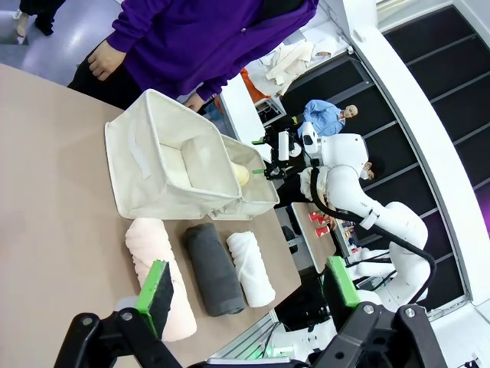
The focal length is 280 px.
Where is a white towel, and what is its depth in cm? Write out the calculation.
Pixel: (242, 243)
Edge pixels: (238, 233), (263, 305)
Size in pixels = √((263 − 238)² + (305 − 233)²) = 76 px
Physical size ≈ 20.6 cm
Distance = focal length × physical size ÷ size in pixels = 280 × 20.6 ÷ 76 = 75.9 cm
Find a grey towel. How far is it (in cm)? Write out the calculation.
Pixel: (215, 272)
Edge pixels: (199, 225), (228, 313)
Size in pixels = √((228 − 199)² + (313 − 225)²) = 93 px
Physical size ≈ 19.9 cm
Distance = focal length × physical size ÷ size in pixels = 280 × 19.9 ÷ 93 = 59.9 cm
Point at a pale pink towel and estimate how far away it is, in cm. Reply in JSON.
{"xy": [147, 237], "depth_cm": 43.9}
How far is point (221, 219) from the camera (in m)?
0.807
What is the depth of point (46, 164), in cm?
37.2
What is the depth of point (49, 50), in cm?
126.9
